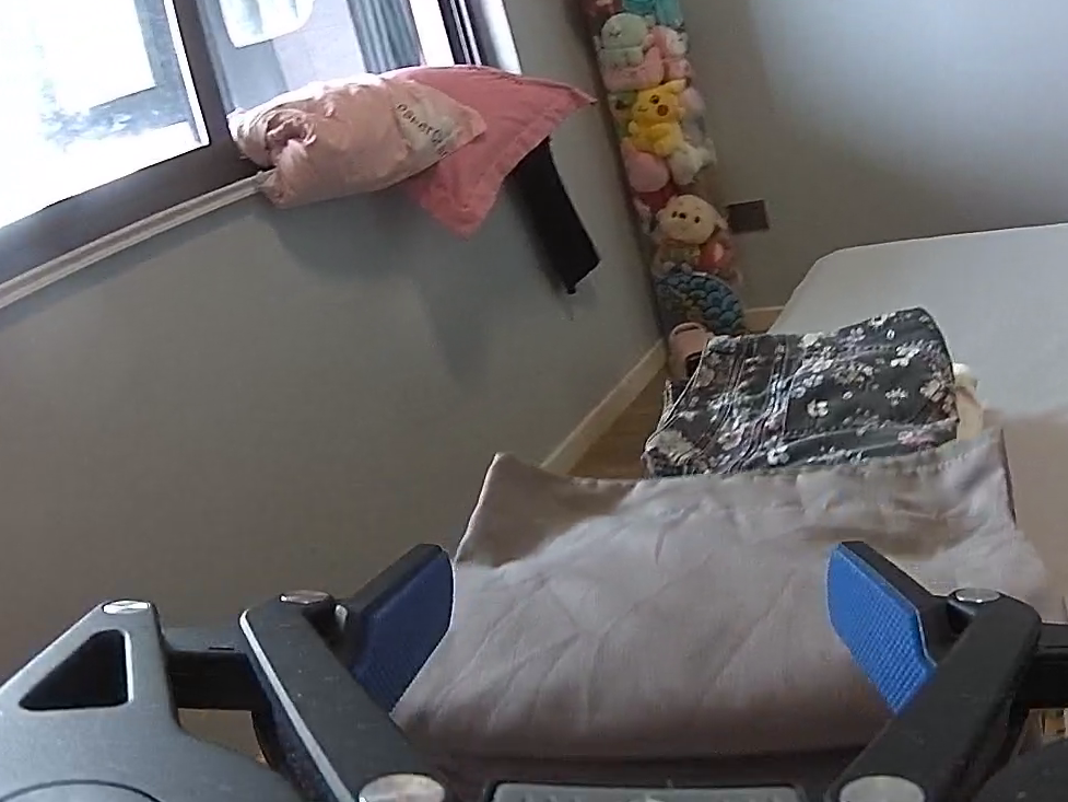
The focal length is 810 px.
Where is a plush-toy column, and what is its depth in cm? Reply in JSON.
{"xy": [631, 11], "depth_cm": 207.5}
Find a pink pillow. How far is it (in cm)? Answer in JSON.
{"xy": [521, 109], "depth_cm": 157.4}
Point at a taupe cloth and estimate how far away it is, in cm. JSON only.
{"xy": [649, 618], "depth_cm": 27.1}
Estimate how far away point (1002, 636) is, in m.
0.087
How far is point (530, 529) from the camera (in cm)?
38.2
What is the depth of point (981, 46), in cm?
192.1
